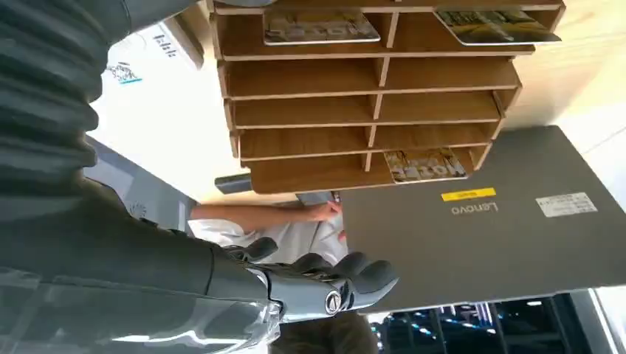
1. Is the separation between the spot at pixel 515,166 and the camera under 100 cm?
yep
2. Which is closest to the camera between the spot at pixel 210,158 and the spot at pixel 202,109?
The spot at pixel 202,109 is closest.
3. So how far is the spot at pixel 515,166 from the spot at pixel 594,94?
~14.3 cm
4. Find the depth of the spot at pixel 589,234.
Somewhere near 39.5 cm.
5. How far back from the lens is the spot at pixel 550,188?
Close to 43.8 cm.
